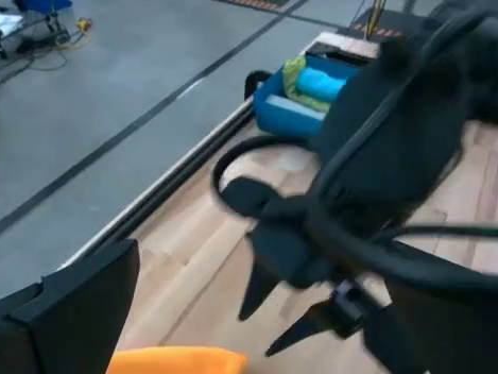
What is the separation between the fingertips and the cloth located at (159, 364)?
0.296 m

